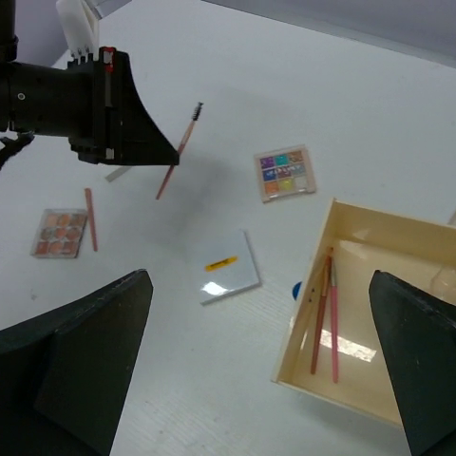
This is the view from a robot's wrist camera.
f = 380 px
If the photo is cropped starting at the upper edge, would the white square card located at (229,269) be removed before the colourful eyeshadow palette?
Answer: no
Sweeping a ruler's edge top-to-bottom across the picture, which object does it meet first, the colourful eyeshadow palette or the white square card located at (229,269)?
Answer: the colourful eyeshadow palette
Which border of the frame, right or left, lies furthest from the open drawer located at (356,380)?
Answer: left
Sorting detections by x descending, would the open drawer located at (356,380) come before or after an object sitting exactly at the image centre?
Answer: before
